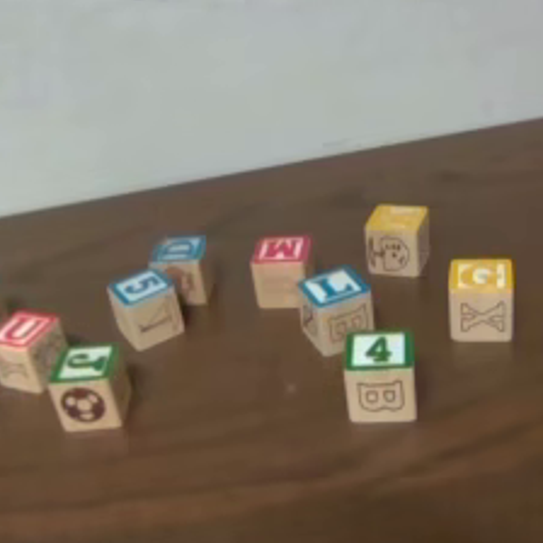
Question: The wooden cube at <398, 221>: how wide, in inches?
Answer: Approximately 1.3 in.

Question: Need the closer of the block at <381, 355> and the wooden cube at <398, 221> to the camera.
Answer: The block.

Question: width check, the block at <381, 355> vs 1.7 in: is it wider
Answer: Nope.

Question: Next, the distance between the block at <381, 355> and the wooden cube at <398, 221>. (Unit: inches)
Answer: Approximately 4.9 in.

